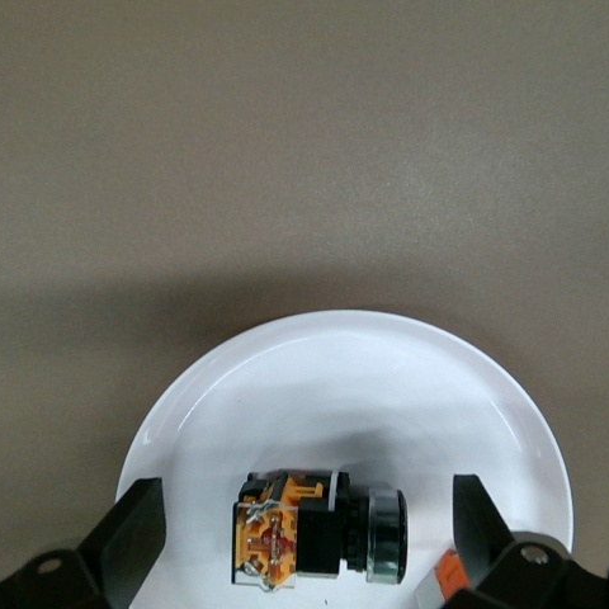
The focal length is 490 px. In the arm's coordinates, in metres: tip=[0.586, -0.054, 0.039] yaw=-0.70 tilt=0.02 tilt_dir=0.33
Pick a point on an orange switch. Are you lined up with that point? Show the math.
Orange switch: at (312, 527)
Where the gripper would land: (312, 437)
Gap right in the picture ≈ 0.001 m
Gap up in the picture ≈ -0.025 m
Picture right, in the arm's axes = (cos(yaw), sin(yaw)) = (cos(-0.70), sin(-0.70)) = (0.765, -0.644)
Picture up, in the arm's axes = (-sin(yaw), cos(yaw)) = (0.644, 0.765)
Move = gap right * picture right + gap up * picture up = 0.001 * (0.765, -0.644) + (-0.025) * (0.644, 0.765) = (-0.015, -0.020) m
New position = tip + move = (0.586, -0.054) + (-0.015, -0.020) = (0.571, -0.074) m
Distance to move = sqrt((-0.015)^2 + (-0.020)^2) = 0.025 m
Lined up (within 0.02 m)? 0.025 >= 0.02, so no
